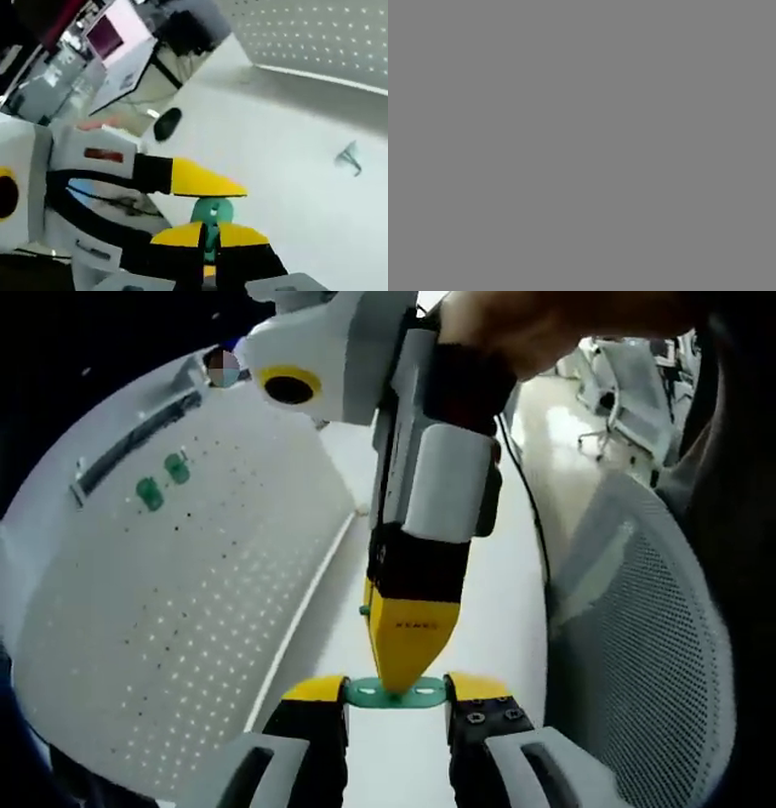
The spot at 54,57 lies at roughly 4.370 m from the camera.
In this image, the depth of the spot at 173,224 is roughly 0.384 m.
The depth of the spot at 67,7 exceeds that of the spot at 313,144 by 0.261 m.
Straight-line distance, the spot at 173,224 to the spot at 313,144: 0.283 m.
Taking depth into account, the spot at 67,7 and the spot at 192,49 are 2.168 m apart.
Measured from the camera, the farther of the spot at 169,190 and the spot at 192,49 is the spot at 192,49.
The Euclidean distance from the spot at 39,154 to the spot at 54,57 measures 6.005 m.
